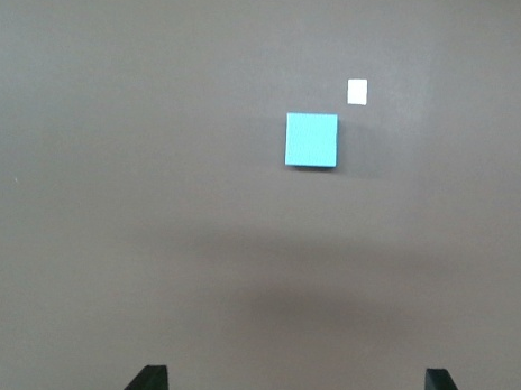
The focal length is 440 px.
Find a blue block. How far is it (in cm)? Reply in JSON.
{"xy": [311, 146], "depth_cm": 53.2}
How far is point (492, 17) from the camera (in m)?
0.546
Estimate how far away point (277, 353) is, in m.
0.613
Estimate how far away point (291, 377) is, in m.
0.617
